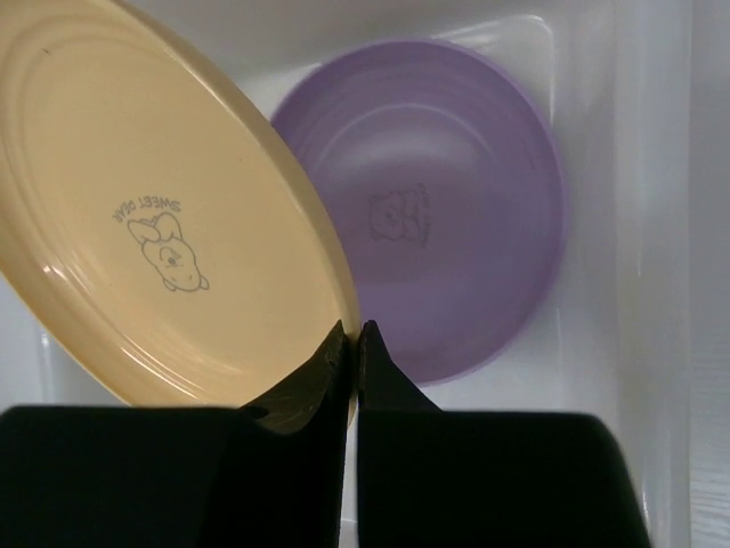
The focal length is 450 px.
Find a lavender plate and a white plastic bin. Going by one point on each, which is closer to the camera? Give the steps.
Lavender plate: pixel (456, 217), depth ≈ 27.2 cm
White plastic bin: pixel (662, 227), depth ≈ 23.2 cm
Compare the depths: 23.2 < 27.2
Closer to the camera: white plastic bin
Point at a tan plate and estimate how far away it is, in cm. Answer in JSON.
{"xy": [160, 217], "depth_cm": 17.1}
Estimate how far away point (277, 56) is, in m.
0.289
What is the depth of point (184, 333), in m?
0.195
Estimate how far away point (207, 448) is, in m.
0.032
